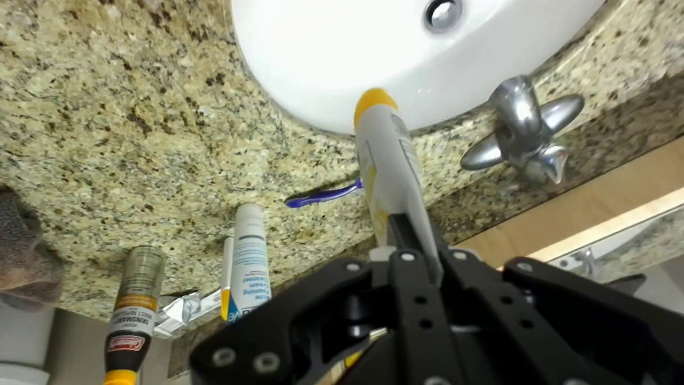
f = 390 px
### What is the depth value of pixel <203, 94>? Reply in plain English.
Seen from the camera, pixel <203, 94> lies at a depth of 15.9 in.

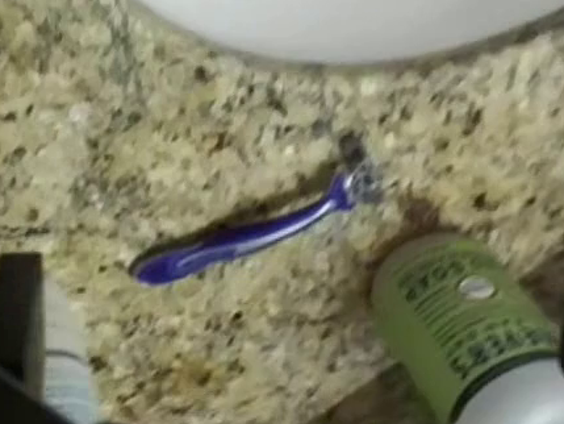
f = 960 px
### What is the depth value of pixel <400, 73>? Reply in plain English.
Seen from the camera, pixel <400, 73> lies at a depth of 18.0 in.

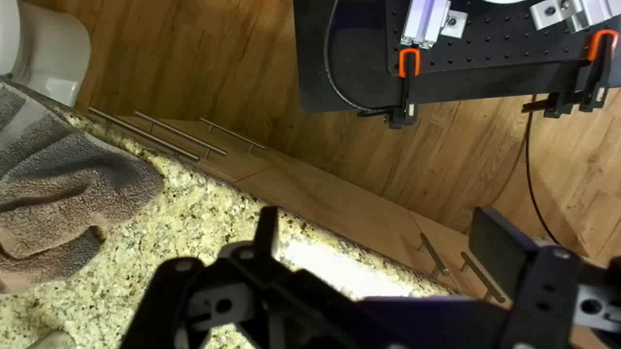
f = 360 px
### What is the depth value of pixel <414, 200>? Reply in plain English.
Seen from the camera, pixel <414, 200> lies at a depth of 47.6 in.

